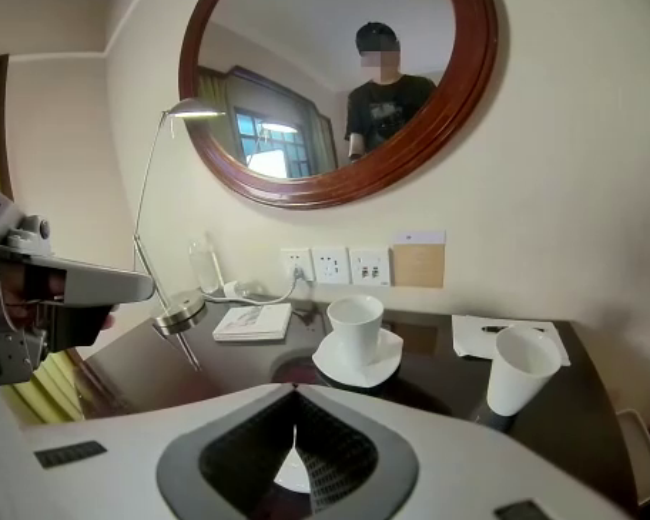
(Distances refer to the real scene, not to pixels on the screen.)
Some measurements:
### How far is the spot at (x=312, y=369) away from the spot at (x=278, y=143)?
Roughly 47.3 cm.

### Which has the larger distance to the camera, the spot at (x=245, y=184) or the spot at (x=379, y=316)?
It's the spot at (x=245, y=184).

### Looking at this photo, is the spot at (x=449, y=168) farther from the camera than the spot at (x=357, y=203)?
no

